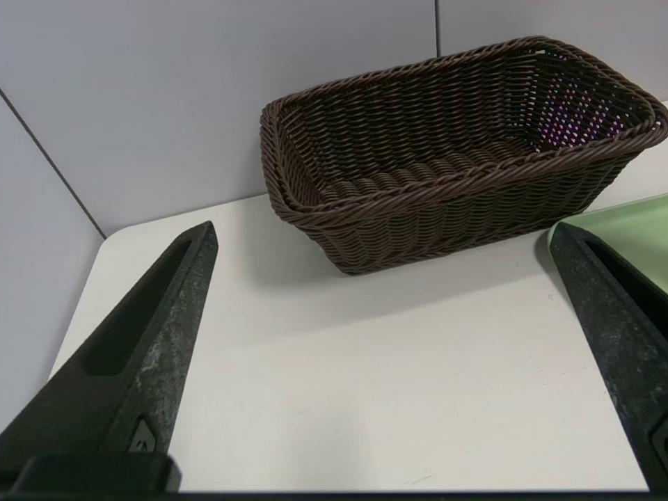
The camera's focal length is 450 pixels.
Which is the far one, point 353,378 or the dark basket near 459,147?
the dark basket near 459,147
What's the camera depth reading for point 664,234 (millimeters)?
352 millimetres
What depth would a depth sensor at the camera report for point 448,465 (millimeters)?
265 millimetres
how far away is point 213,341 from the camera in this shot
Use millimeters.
371 millimetres
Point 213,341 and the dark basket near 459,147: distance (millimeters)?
319 millimetres
